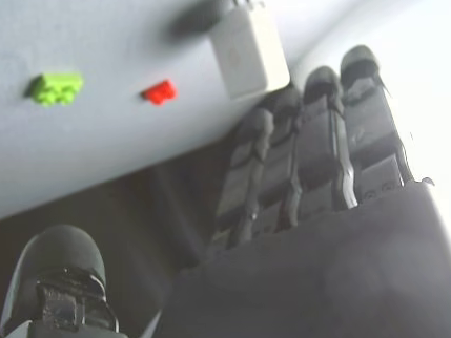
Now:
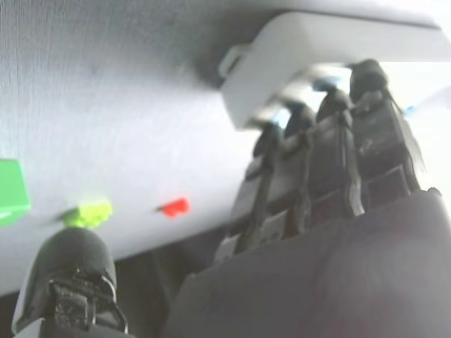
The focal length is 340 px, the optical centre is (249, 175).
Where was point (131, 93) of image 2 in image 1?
out of view
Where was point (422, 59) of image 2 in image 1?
out of view
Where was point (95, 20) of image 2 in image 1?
out of view
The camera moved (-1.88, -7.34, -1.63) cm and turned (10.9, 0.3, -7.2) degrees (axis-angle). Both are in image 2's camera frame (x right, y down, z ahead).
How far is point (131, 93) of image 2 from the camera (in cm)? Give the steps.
Same point in image 1: out of view, so can't triangulate
Estimated depth ~ 15.3 cm
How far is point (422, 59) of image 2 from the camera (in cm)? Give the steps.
Same point in image 1: out of view, so can't triangulate
Estimated depth ~ 17.2 cm
